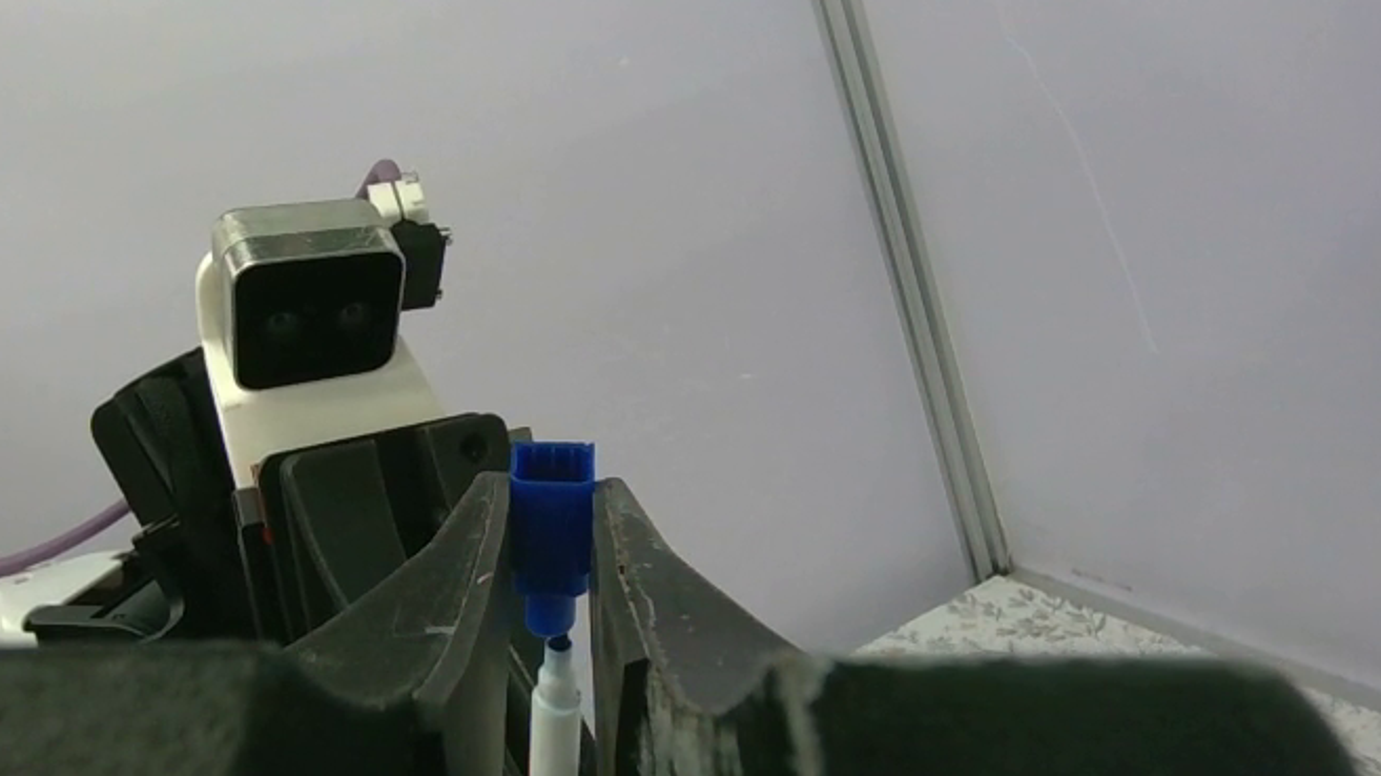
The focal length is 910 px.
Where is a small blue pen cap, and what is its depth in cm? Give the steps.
Position in the image: (551, 465)
Endpoints: (551, 442), (551, 636)
Size in pixels = 636 - 442 = 194 px
True size ≈ 3.1 cm
Distance = focal length × true size / size in pixels = 910 × 3.1 / 194 = 14.5 cm
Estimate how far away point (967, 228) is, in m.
0.810
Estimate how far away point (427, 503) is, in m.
0.221
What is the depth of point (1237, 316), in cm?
61.4
